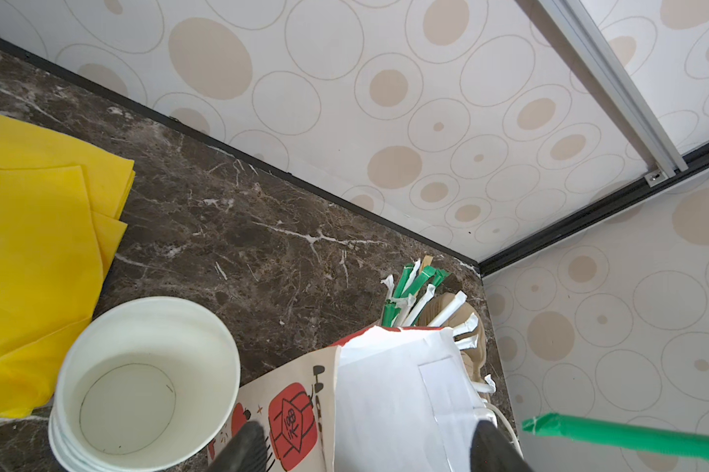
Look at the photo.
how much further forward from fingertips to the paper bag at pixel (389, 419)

It's 14.8 cm.

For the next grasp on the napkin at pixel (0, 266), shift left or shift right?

The napkin at pixel (0, 266)? left.

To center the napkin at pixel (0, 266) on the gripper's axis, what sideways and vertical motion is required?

To line the gripper up with the napkin at pixel (0, 266) in its own frame, it should move 29.8 cm left and 4.1 cm down.

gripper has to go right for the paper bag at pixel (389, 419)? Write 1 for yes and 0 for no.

1

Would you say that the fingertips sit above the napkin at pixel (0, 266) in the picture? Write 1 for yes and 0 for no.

0.

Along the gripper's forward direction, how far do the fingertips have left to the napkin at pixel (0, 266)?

Looks like 17.4 cm.

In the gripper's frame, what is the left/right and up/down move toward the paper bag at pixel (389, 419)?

Move the gripper 2.2 cm right and 18.0 cm down.

